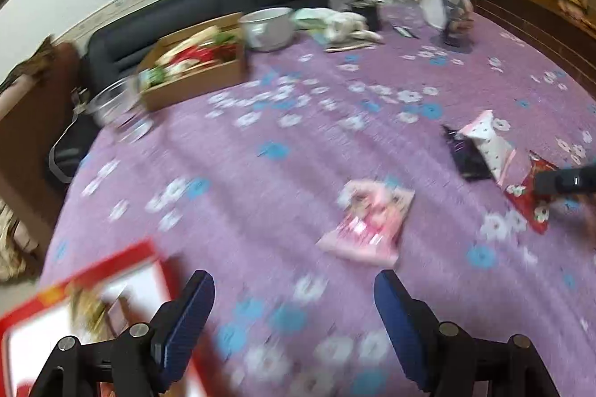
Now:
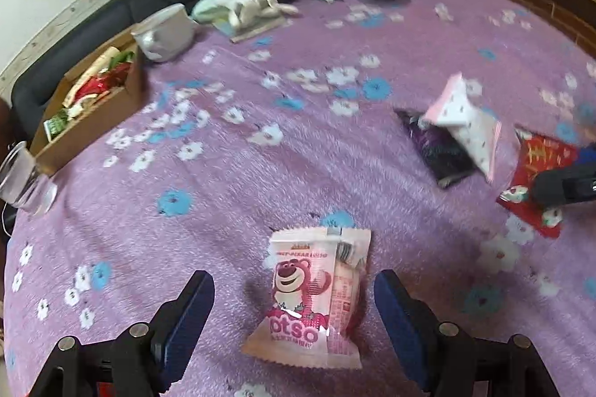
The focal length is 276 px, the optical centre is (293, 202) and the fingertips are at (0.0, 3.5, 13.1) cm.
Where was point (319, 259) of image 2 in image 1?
[381, 196]
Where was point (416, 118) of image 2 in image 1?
[455, 132]
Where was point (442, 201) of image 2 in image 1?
[462, 184]
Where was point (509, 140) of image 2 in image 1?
[522, 164]
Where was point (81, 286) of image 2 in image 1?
[173, 195]
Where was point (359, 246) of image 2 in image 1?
[406, 197]
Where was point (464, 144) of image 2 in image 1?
[483, 154]
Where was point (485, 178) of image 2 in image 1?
[496, 183]
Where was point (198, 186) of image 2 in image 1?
[295, 144]
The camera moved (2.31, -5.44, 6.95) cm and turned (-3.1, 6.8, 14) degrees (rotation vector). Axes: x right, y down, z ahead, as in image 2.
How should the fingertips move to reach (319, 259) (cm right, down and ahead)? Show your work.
Same point in image 1: (381, 196)
Lens distortion: small
Without the rotation = (381, 196) rotated by (3.1, -6.8, -14) degrees = (341, 165)
Shift in y = 165 - 259 = -94 px
Pixels from centre = 165 - 202 = -37 px
Depth = (focal length * move down - pixels from centre * move ahead) / shift = (276 * (-5.44) - (-37) * 6.95) / (-94) = (-1501.44 - (-257.15)) / (-94) = -1244.29 / (-94) = 13.2 cm
Right of the camera = (x - centre x) * depth / focal length = (319 - 293) * 13.2 / 276 = 1.2 cm
Down from the camera = (y - centre y) * depth / focal length = (259 - 202) * 13.2 / 276 = 2.7 cm
Offset = (right, down, depth) - fingertips = (1.2, 2.7, 13.2) - (0.0, 3.5, 13.1) = (1.2, -0.8, 0.1) cm
Between the fingers? yes
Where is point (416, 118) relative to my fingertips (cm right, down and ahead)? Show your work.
Same point in image 1: (455, 132)
Lens distortion: too large to triangulate
Depth by eye ≈ 16.1 cm
Right of the camera ≈ 8.0 cm
Down from the camera ≈ -5.5 cm
Offset = (right, down, depth) - fingertips = (8.0, -5.5, 16.1) - (0.0, 3.5, 13.1) = (8.0, -9.0, 3.0) cm
Between the fingers? no
